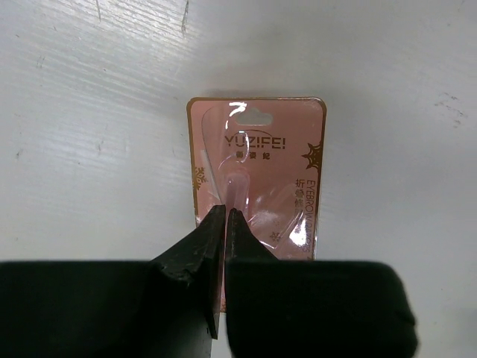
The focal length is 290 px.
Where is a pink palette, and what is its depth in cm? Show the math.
Position in the image: (257, 165)
Edges: (192, 178), (320, 178)
Size in pixels = 320 - 192 = 128 px
True size ≈ 6.5 cm
Depth = focal length · true size / size in pixels = 290 · 6.5 / 128 = 14.7 cm
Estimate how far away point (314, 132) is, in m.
0.141
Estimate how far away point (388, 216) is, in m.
0.224
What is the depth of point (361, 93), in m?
0.178
